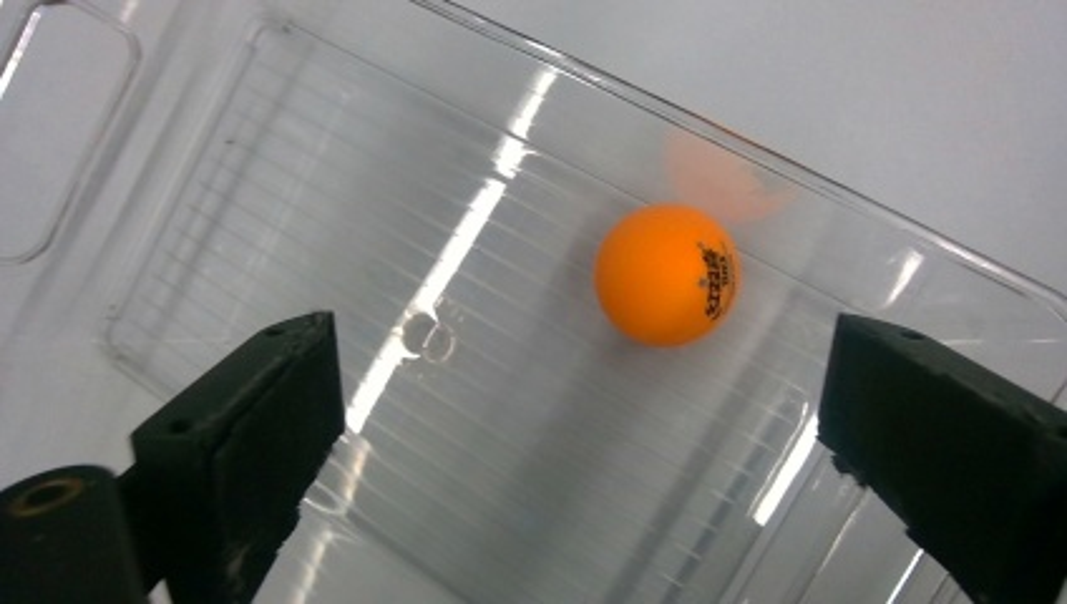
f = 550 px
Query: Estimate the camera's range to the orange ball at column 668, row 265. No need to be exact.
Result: Maybe 13 cm.
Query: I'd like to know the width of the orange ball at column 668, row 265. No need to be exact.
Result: 4 cm, roughly.
